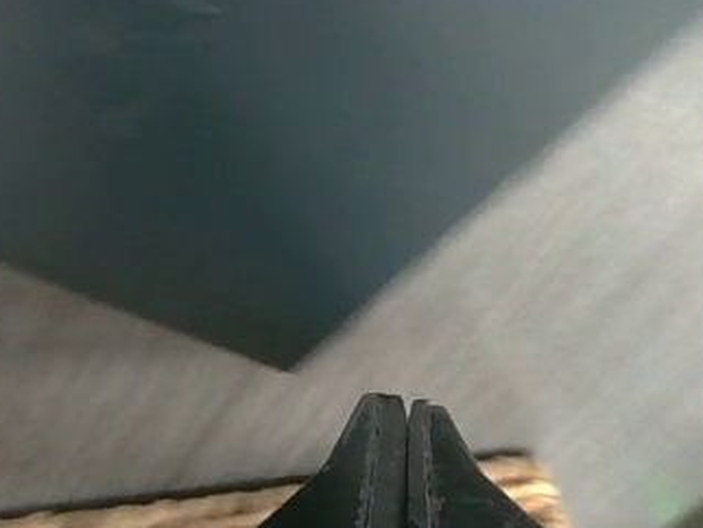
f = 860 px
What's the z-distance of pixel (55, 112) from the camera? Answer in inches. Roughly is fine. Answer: 4
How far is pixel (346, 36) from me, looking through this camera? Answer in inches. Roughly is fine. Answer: 4
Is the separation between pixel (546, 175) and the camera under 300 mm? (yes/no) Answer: Yes.
